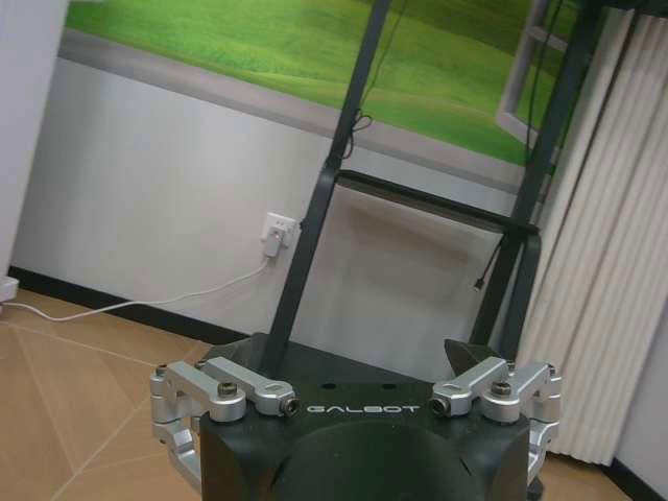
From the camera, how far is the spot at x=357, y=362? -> roughly 118.6 centimetres
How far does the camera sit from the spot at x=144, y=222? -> roughly 119.4 centimetres
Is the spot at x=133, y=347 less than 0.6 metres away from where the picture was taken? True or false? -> false
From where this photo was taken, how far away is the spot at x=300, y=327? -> roughly 122.3 centimetres
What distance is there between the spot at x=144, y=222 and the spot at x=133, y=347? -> roughly 36.1 centimetres
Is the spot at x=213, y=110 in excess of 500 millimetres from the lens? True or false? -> true
